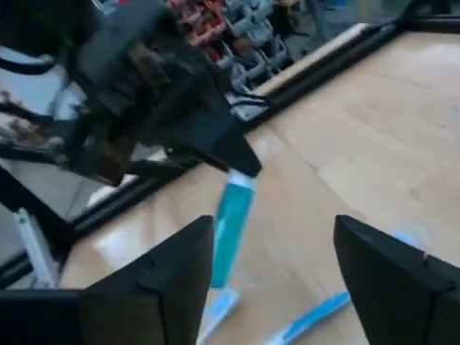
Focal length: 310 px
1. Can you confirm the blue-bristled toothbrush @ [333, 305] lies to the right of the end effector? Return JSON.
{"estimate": true}
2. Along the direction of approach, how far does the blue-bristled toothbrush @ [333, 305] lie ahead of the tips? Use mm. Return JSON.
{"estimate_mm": 89}
